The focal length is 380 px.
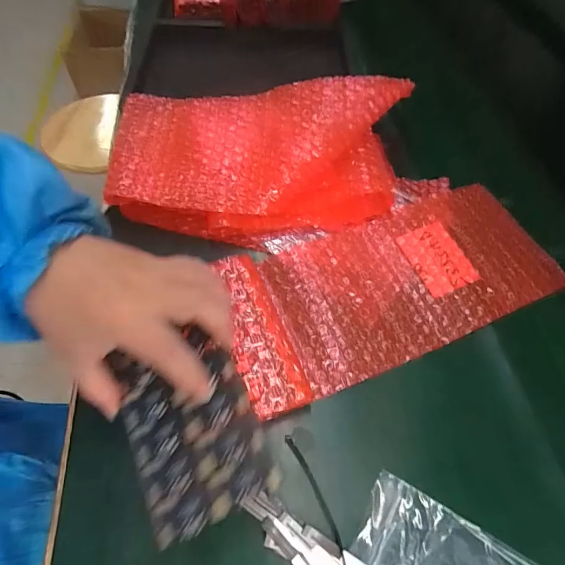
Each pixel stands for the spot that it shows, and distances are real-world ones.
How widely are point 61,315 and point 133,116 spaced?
28.1 centimetres

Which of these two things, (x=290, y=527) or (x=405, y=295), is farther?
(x=405, y=295)

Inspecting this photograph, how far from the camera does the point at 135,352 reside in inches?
8.42

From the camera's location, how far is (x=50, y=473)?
10.97 inches

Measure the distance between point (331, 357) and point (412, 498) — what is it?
113 mm

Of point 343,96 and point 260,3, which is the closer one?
point 343,96

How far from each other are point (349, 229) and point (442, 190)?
0.119 metres

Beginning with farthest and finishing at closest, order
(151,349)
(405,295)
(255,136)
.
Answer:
(255,136)
(405,295)
(151,349)

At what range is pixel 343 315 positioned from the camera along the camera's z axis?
0.335m

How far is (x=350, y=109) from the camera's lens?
37.4 centimetres

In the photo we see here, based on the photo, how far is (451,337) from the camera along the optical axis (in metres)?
0.331

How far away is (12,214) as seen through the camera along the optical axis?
0.681ft

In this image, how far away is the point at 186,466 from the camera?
0.225m

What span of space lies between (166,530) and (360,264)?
0.844 feet

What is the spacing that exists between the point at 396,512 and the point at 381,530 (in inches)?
0.59

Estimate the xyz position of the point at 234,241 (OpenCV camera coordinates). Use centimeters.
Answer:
(-4.9, -4.2, 38.6)

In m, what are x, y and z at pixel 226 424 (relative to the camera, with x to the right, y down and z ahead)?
(-0.034, 0.086, 0.230)

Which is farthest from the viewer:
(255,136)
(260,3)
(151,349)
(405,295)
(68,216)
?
(260,3)

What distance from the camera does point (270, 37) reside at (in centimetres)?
58.2

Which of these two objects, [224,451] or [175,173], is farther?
[175,173]

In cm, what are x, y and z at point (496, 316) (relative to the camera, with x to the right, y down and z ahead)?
(18.9, 3.0, 33.6)

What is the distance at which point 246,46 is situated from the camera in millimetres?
591

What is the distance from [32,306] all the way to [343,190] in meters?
0.281
